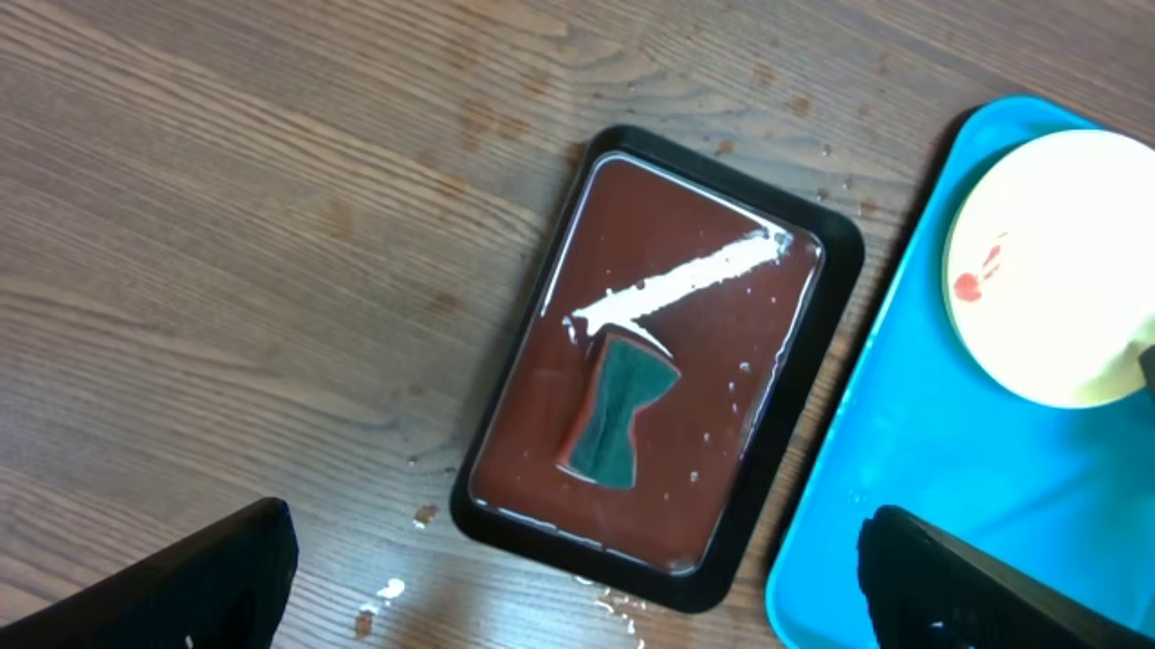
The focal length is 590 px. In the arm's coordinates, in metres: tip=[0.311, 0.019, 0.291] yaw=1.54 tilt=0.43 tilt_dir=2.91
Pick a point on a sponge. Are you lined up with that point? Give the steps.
Sponge: pixel (636, 375)
Where the gripper would land: (539, 358)
Offset right in the picture ≈ 0.065 m
Offset up in the picture ≈ -0.011 m
Picture right, in the arm's axes = (cos(yaw), sin(yaw)) = (cos(1.54), sin(1.54)) = (0.031, 1.000)
Picture up, in the arm's axes = (-sin(yaw), cos(yaw)) = (-1.000, 0.031)
Move = offset right × picture right + offset up × picture up = 0.065 × (0.031, 1.000) + (-0.011) × (-1.000, 0.031) = (0.013, 0.065) m
Goal = tip + move = (0.311, 0.019) + (0.013, 0.065) = (0.324, 0.084) m
Distance to move = √(0.013² + 0.065²) = 0.066 m
Lined up (within 0.02 m)? 0.066 ≥ 0.02, so no
